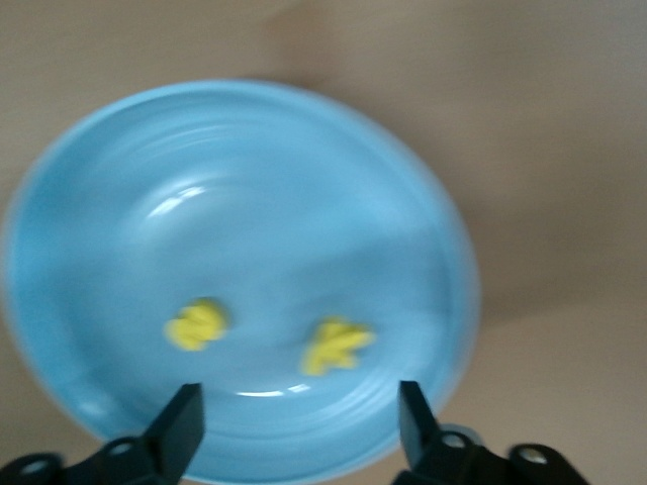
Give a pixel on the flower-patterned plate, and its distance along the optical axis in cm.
no flower-patterned plate visible

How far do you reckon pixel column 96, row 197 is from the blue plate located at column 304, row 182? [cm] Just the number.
8.8

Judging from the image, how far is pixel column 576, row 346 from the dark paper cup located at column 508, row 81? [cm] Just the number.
no dark paper cup in view

